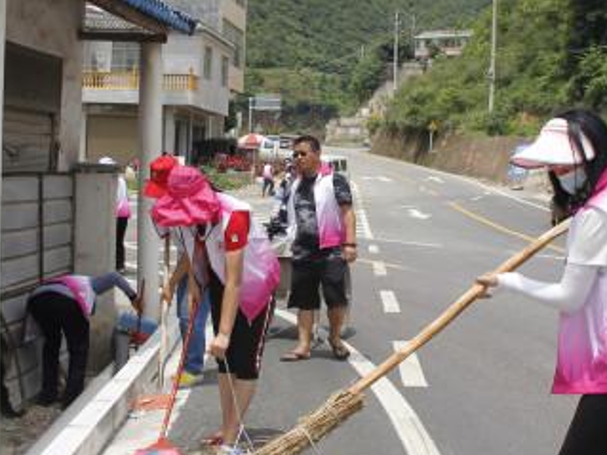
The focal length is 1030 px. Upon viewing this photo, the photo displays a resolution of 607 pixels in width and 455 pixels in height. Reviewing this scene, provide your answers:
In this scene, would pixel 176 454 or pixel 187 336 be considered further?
pixel 187 336

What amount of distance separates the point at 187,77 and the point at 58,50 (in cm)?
3225

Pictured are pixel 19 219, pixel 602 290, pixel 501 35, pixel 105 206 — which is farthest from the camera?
pixel 501 35

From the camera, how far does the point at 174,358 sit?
8775 millimetres

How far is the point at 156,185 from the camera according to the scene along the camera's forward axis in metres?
6.48

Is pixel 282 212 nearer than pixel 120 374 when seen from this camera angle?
No

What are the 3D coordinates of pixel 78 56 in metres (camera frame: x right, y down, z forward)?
(-2.23, -1.71, 10.45)

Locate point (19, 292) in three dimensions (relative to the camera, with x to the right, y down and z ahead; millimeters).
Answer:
(-2279, 521, 8534)

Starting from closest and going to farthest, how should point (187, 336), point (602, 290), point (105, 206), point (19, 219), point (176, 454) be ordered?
point (602, 290), point (176, 454), point (187, 336), point (19, 219), point (105, 206)

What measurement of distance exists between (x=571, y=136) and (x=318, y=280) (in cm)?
545

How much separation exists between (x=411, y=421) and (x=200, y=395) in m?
1.76

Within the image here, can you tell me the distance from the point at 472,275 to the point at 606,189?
12746 mm

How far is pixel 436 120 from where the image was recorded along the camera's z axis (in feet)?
223

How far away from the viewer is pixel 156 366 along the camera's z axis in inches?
327

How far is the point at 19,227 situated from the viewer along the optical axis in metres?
8.57

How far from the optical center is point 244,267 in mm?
5823

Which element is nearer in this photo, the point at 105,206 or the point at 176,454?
the point at 176,454

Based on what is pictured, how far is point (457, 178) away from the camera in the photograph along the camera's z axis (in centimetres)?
5497

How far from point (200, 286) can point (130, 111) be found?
3827 cm

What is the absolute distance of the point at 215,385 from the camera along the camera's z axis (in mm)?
8085

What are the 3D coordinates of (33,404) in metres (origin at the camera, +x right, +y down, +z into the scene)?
(-2.06, 1.35, 8.09)

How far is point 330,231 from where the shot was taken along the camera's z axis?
29.4 feet

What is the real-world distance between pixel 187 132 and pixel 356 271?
32.4 m
